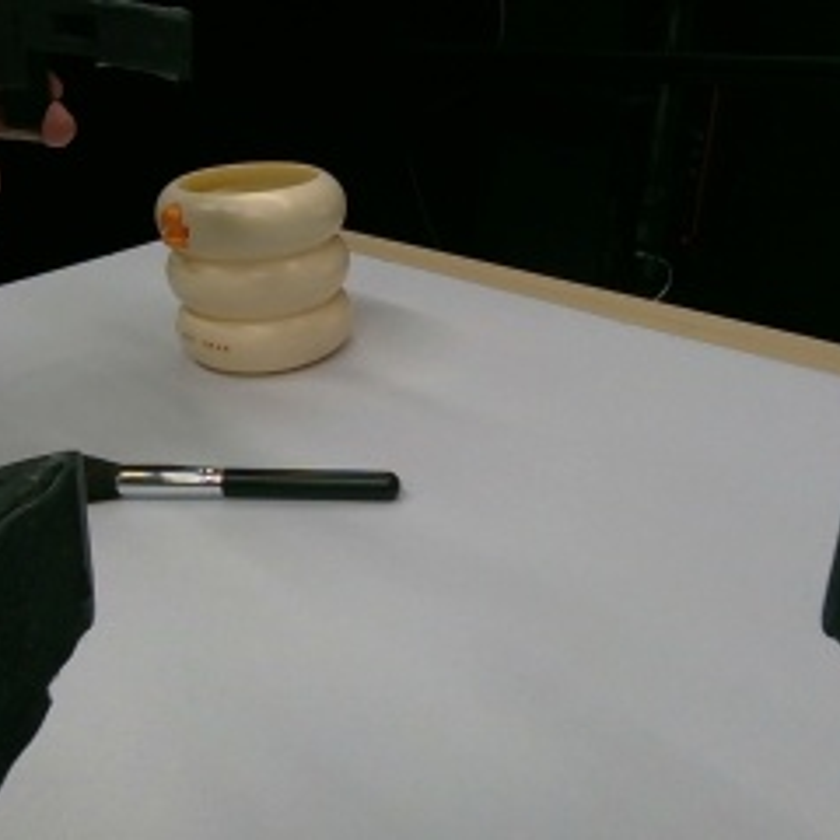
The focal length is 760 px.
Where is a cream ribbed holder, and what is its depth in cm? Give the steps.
Location: (250, 218)
Endpoints: (166, 273), (348, 261)
Apparent span = √((348 − 166)² + (273 − 261)²) = 182 px
True span ≈ 9.8 cm
Distance = focal length × true span / apparent span = 760 × 9.8 / 182 = 40.9 cm
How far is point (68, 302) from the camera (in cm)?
54.4
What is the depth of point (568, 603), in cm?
26.2
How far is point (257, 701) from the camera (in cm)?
23.2
